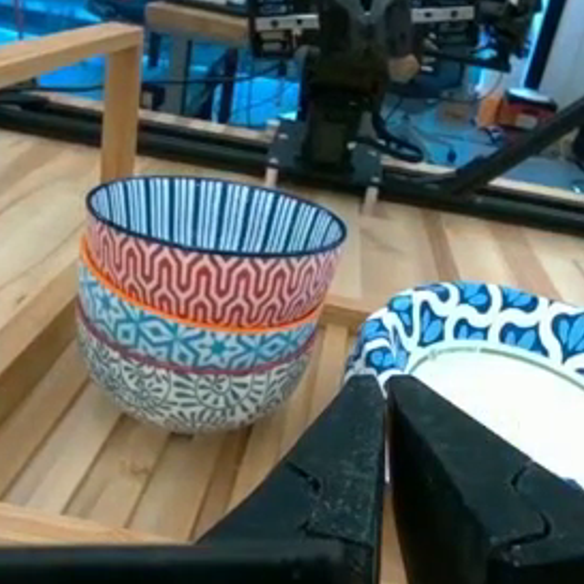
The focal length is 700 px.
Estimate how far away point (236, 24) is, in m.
1.98
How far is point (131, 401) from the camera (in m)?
0.31
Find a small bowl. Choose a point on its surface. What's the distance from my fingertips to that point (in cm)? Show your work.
Where the fingertips would meet: pixel (385, 408), depth: about 11.0 cm
Small bowl: pixel (232, 229), depth: about 36.8 cm
Ahead = object depth - fingertip depth = 36.8 - 11.0 = 25.8 cm
Right of the fingertips: about -5.7 cm
Down from the fingertips: about -4.9 cm
Straight-line distance = sqrt(ahead^2 + right^2 + down^2) = sqrt(25.8^2 + (-5.7)^2 + (-4.9)^2) = 26.9 cm
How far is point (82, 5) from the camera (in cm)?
450.0
